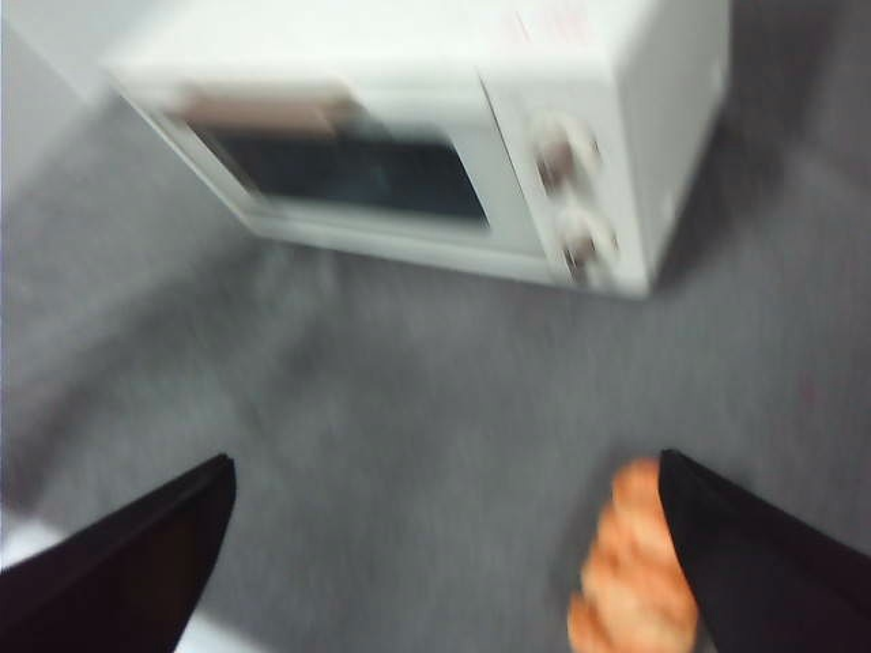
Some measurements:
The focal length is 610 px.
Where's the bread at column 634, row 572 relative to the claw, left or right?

right

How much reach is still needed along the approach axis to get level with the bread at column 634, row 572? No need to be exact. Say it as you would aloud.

twelve centimetres

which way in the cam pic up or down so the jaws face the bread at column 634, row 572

down

